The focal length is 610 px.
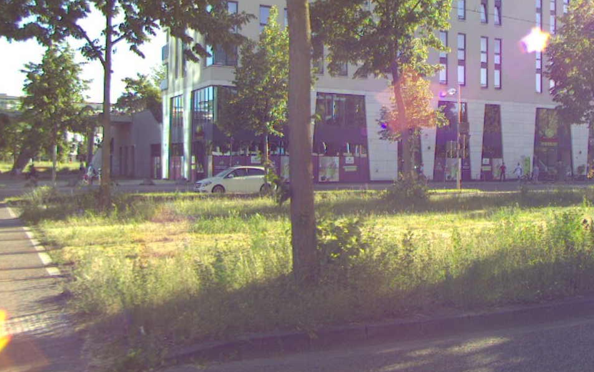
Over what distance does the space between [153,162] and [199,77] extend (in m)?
14.9

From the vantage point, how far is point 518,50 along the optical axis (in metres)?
57.4

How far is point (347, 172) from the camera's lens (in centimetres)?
4915

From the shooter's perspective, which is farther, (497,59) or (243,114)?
(497,59)

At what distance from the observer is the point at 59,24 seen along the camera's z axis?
1572cm

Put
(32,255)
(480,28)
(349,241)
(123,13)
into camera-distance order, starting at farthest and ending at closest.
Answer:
(480,28) > (123,13) > (32,255) > (349,241)

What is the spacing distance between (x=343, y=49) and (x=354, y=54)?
735mm

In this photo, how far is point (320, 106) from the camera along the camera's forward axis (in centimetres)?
608

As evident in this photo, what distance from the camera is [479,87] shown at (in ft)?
181

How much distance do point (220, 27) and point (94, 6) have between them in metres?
4.43

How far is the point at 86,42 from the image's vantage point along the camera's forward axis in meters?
15.6

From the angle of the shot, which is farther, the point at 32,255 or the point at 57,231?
the point at 57,231

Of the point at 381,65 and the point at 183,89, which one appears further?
the point at 183,89

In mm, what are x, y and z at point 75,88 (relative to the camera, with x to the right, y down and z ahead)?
(-9792, -4162, 27387)

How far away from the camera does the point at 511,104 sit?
57175 mm

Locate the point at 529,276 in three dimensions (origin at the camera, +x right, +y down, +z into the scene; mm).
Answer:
(2372, 879, 6238)

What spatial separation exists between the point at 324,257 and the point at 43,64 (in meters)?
23.3

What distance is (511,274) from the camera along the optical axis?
6335 millimetres

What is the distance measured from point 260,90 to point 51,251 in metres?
21.4

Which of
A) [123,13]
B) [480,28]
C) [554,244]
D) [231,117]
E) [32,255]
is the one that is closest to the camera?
[554,244]

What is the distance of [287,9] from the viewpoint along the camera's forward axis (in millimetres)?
5906

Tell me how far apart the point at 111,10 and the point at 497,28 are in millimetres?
45920

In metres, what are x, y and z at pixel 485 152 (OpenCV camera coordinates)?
(17.39, -3.00, 56.01)
